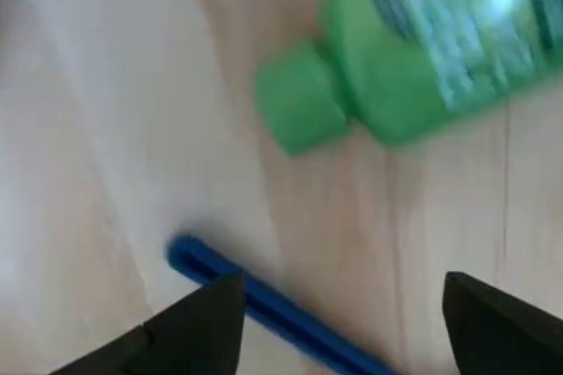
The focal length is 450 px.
the razor seen at (302, 335) from gripper fingertips: 1.8 inches
